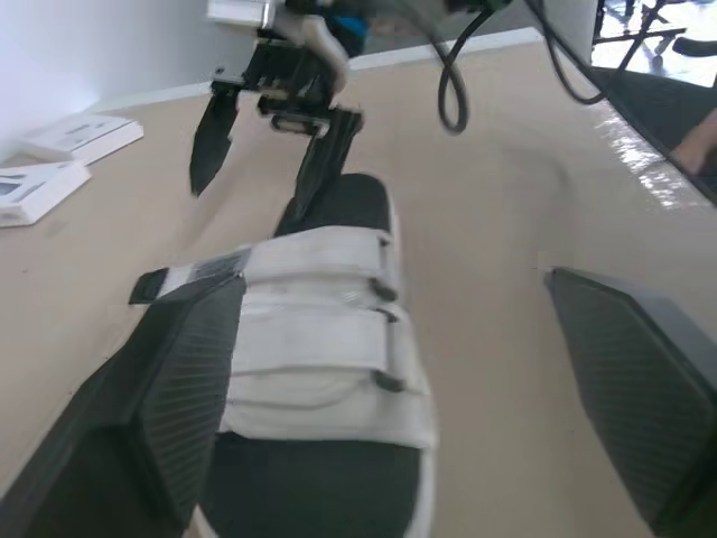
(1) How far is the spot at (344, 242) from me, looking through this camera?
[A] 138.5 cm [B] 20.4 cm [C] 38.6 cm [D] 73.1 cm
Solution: [B] 20.4 cm
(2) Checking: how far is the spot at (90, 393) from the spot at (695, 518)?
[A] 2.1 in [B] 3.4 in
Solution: [B] 3.4 in
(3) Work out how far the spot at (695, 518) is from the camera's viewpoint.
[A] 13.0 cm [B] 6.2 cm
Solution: [B] 6.2 cm
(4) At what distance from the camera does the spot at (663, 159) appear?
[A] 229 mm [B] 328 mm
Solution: [B] 328 mm
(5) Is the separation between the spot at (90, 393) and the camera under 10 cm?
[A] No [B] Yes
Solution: [B] Yes
